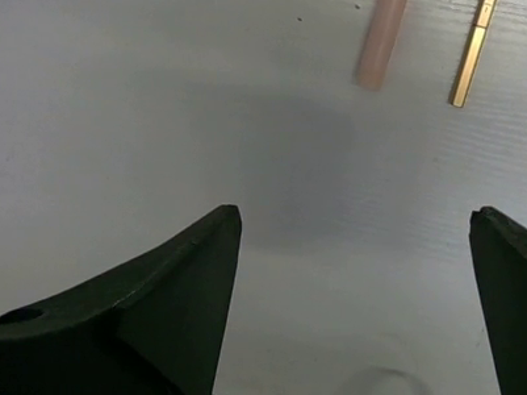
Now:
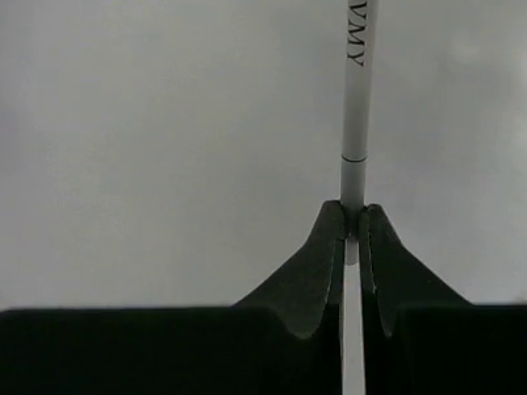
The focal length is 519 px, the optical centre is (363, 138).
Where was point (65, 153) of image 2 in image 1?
out of view
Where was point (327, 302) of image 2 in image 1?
on the gripper
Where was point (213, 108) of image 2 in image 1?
out of view
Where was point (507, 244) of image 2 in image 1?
out of view
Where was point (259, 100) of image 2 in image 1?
out of view
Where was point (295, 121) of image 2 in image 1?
out of view
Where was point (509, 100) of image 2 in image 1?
out of view
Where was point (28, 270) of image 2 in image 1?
out of view
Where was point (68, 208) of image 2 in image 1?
out of view
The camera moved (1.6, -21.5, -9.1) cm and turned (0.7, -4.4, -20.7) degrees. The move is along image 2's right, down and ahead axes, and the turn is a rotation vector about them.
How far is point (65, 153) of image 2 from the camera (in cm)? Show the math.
Match in image 1: out of view, so can't triangulate
Depth ≈ 36.3 cm
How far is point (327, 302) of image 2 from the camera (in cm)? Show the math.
Match in image 1: it moves with the camera, so can't triangulate
Depth ≈ 8.0 cm
